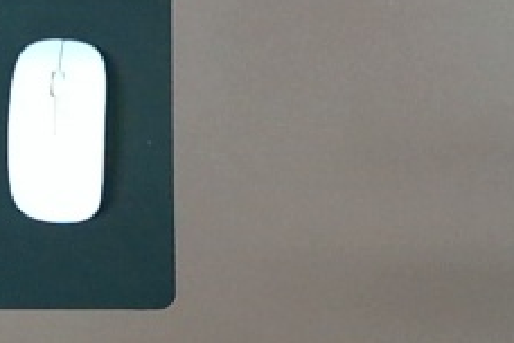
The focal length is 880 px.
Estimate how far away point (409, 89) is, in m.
0.548
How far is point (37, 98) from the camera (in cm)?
53.2
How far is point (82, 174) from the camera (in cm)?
53.5
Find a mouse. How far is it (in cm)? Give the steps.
Pixel: (59, 75)
Opposite edges: (56, 39), (56, 224)
Apparent span = 224 − 39 = 185 px
Real span ≈ 11.4 cm
Depth = focal length × real span / apparent span = 880 × 11.4 / 185 = 54.2 cm
